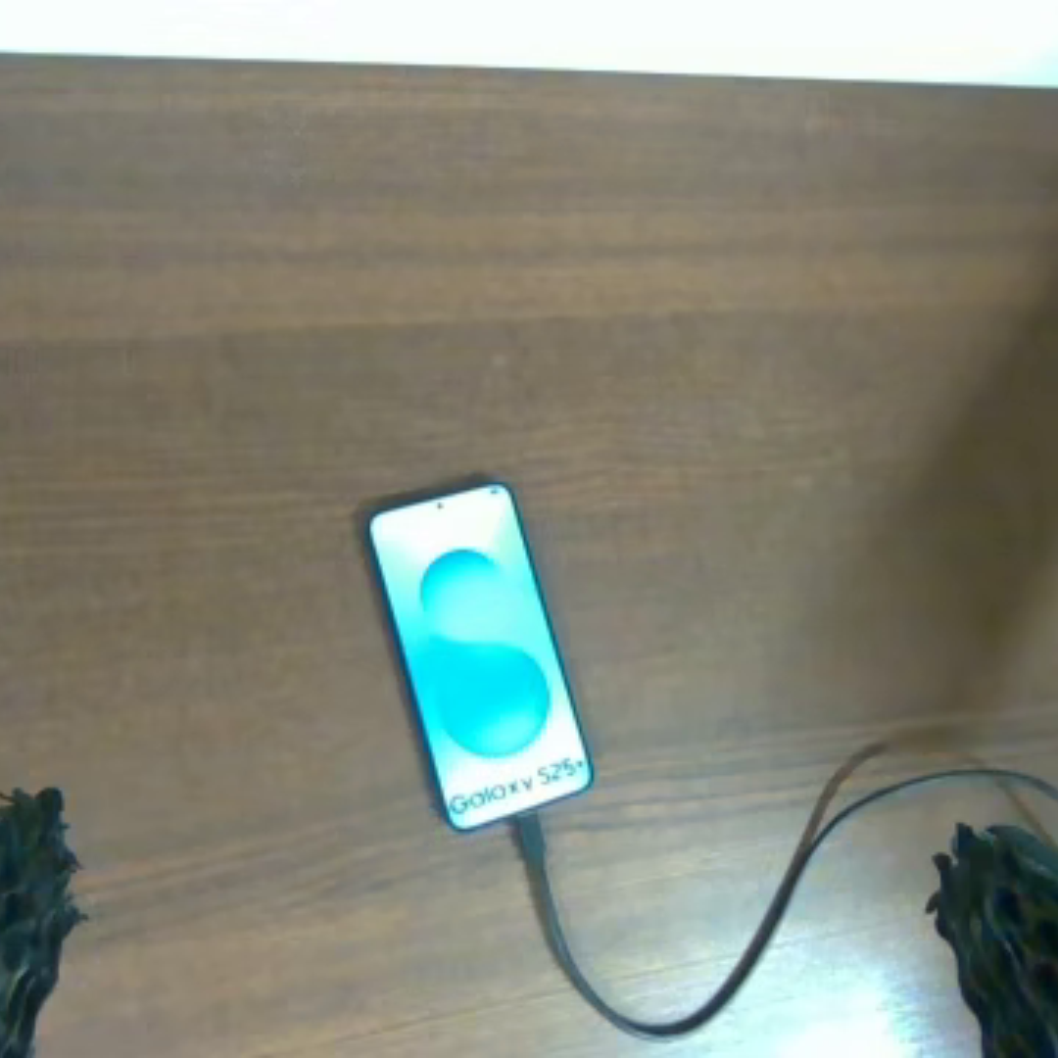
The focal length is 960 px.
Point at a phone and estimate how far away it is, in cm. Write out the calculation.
Location: (495, 703)
Endpoints: (434, 497), (523, 808)
Apparent size = sqrt((523 - 434)**2 + (808 - 497)**2) = 323 px
Physical size ~ 15.7 cm
Depth = focal length * physical size / apparent size = 960 * 15.7 / 323 = 46.7 cm
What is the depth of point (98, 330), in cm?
45.8
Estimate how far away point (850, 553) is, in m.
0.54
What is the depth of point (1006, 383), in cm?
58.8
